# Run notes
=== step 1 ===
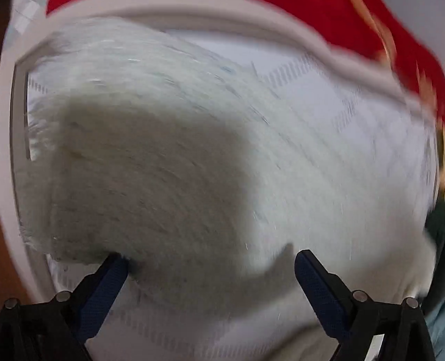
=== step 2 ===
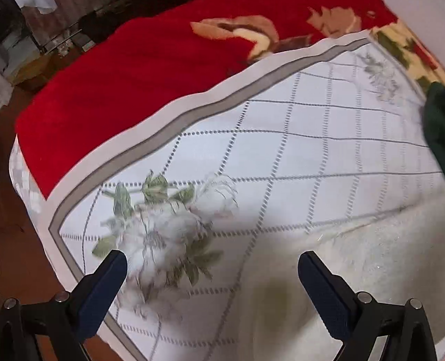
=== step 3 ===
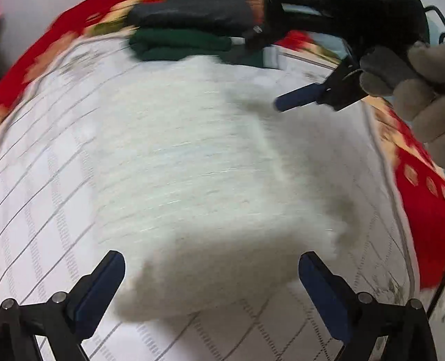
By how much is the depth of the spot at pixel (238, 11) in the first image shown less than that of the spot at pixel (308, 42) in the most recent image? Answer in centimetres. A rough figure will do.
52 cm.
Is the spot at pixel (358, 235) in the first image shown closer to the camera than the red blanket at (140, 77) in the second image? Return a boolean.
True
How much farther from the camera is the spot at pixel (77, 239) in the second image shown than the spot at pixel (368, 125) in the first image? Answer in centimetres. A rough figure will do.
4 cm.
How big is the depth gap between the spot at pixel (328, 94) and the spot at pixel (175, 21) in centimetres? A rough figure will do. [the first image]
4 cm.
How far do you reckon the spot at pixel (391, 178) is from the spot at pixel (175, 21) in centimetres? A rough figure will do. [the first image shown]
24 cm.
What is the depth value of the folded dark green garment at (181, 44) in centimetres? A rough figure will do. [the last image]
39 cm.
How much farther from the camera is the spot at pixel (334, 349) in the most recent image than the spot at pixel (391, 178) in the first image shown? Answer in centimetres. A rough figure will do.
3 cm.
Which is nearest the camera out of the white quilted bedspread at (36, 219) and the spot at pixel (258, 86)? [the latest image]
The white quilted bedspread at (36, 219).
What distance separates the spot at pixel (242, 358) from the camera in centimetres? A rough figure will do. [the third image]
19 cm.
